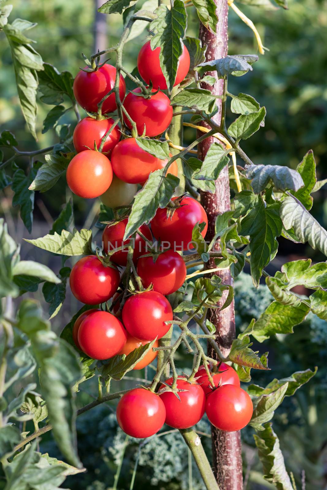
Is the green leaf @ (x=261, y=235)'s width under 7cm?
Yes.
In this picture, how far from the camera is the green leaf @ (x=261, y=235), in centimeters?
Approx. 56.5cm.
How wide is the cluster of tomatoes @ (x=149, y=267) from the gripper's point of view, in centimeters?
Approx. 10.6cm.
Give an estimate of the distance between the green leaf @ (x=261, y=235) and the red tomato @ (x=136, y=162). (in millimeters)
Approx. 109mm.
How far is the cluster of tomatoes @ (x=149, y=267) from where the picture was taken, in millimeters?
Approx. 581mm.
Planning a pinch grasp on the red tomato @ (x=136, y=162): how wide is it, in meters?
Approx. 0.034m.
